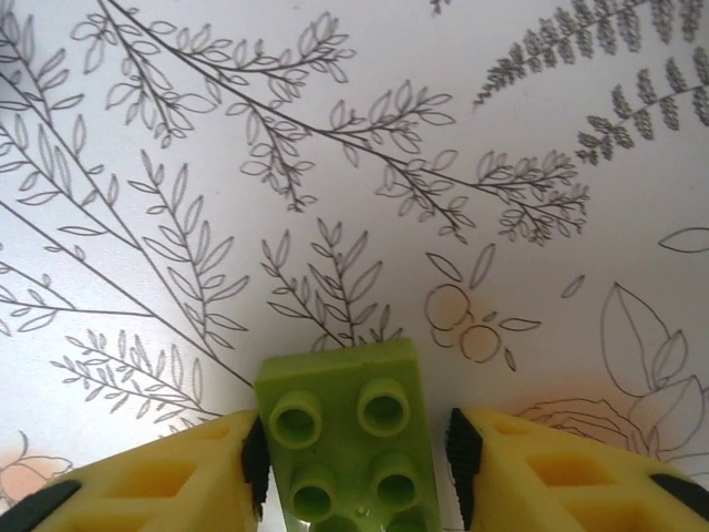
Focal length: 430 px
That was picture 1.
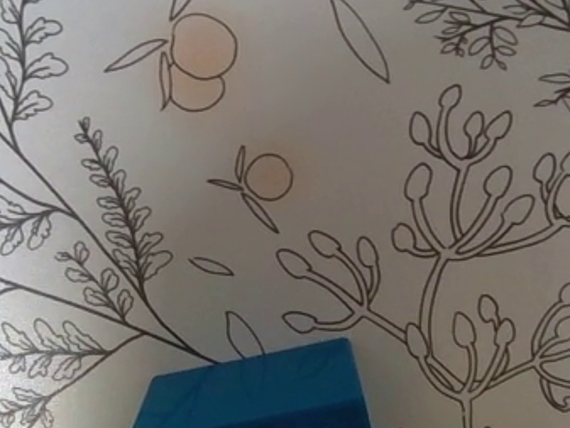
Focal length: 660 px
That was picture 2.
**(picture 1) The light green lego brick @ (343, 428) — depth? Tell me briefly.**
Somewhere near 0.083 m.

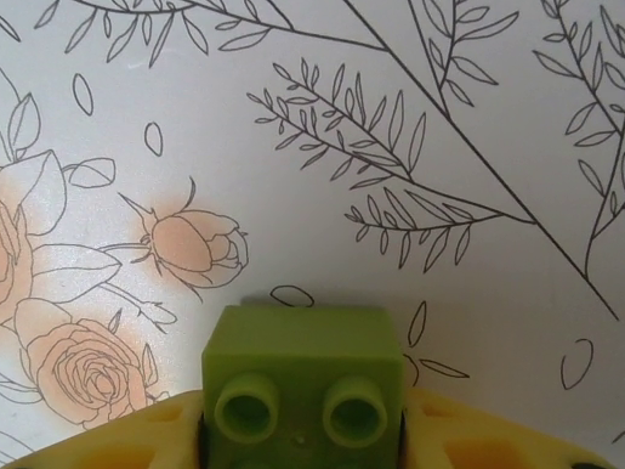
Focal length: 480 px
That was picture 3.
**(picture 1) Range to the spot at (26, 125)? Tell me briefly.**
Maybe 0.081 m.

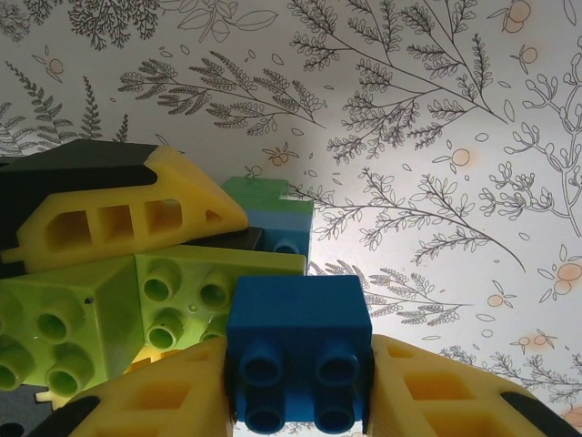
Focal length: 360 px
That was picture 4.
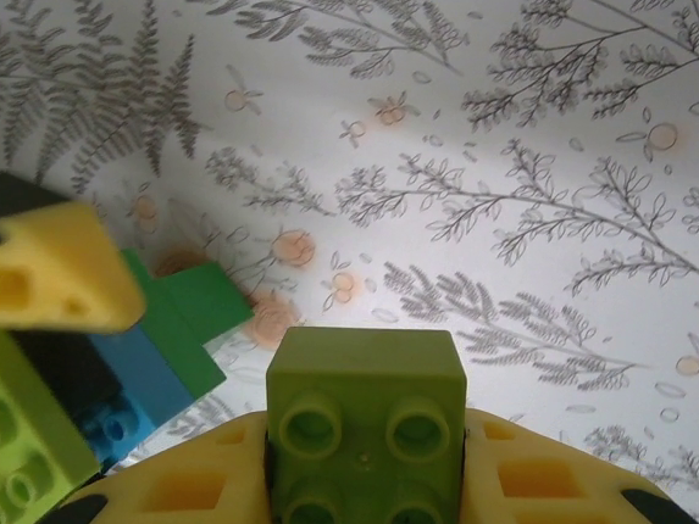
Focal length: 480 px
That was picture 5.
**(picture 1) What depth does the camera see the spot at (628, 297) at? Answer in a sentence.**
The depth is 0.087 m.

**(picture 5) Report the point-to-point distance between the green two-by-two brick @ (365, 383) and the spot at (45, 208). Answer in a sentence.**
I get 0.101 m.

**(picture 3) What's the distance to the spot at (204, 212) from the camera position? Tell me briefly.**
Around 0.090 m.

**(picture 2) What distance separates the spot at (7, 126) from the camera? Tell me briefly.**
Looks like 0.094 m.

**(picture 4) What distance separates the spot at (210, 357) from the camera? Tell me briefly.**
Close to 0.079 m.

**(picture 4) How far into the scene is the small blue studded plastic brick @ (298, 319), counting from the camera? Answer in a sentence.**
I'd say 0.079 m.

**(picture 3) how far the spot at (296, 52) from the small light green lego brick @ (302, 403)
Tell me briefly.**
Approximately 0.059 m.

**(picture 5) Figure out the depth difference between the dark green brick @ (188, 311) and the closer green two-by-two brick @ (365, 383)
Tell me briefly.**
0.112 m, approximately.

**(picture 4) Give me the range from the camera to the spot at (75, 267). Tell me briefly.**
Somewhere near 0.090 m.

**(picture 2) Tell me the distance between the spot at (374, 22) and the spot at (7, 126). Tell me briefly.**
Roughly 0.054 m.

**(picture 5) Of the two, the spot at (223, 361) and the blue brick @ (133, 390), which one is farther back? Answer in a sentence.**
That would be the spot at (223, 361).

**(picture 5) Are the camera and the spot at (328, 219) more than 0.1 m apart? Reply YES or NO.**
YES

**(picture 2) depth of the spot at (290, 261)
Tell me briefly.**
0.098 m.

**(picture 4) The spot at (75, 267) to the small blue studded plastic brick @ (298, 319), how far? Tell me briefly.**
About 0.059 m, straight-line.

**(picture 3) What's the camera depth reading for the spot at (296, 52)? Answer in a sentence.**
The camera is 0.082 m from the spot at (296, 52).

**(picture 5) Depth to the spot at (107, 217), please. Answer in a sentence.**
It's 0.225 m away.

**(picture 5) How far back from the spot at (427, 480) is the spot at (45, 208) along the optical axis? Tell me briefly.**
By about 0.047 m.

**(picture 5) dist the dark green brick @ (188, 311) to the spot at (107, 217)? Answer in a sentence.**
I get 0.076 m.

